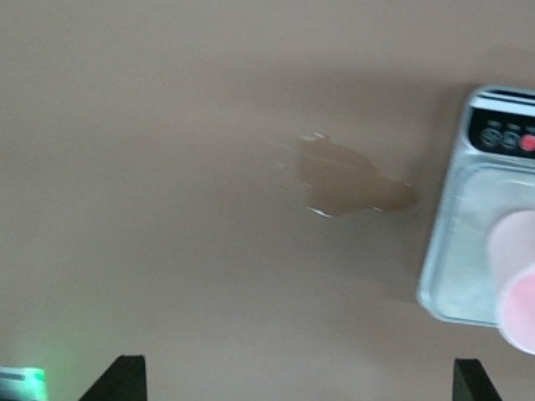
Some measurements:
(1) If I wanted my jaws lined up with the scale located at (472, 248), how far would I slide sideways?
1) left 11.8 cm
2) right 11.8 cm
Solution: 2
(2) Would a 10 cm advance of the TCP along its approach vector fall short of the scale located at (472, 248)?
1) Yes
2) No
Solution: 1
